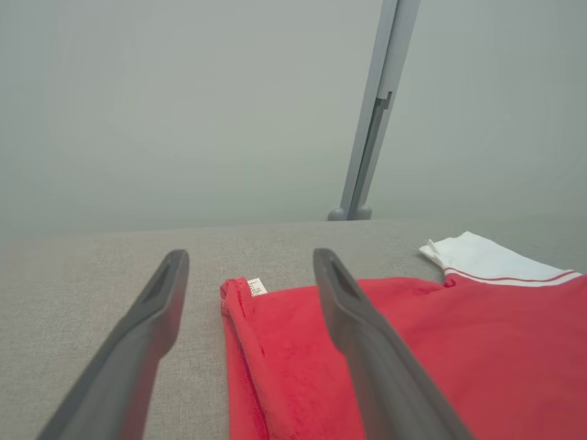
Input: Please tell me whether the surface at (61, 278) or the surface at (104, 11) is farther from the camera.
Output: Farther: the surface at (104, 11)
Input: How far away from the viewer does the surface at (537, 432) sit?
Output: The surface at (537, 432) sits about 22.3 cm away.
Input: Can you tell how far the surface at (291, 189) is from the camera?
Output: Maybe 71.4 cm.
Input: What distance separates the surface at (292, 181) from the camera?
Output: Approximately 70.4 cm.
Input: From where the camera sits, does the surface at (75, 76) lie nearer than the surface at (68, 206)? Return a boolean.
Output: True
